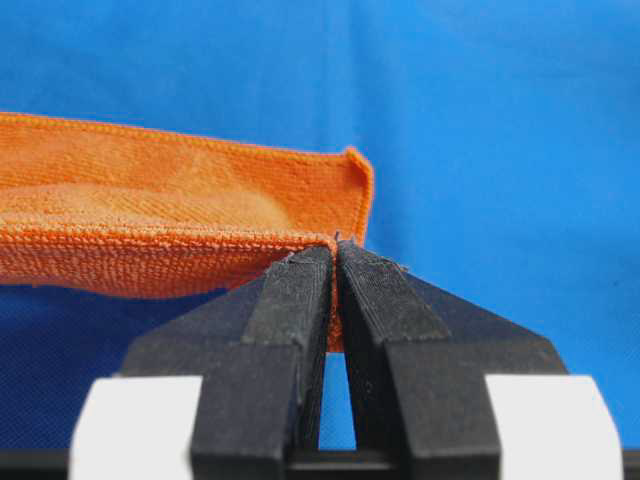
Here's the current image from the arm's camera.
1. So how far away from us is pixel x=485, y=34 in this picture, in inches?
Estimated at 12.0 inches.
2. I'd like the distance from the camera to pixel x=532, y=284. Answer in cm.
Its depth is about 25.2 centimeters.
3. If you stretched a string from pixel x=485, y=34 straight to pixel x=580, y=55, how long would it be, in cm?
Roughly 4.8 centimeters.
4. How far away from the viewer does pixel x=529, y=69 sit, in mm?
I'd say 298 millimeters.
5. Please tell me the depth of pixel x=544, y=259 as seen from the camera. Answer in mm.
About 257 millimeters.
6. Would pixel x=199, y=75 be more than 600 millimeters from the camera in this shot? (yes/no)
no
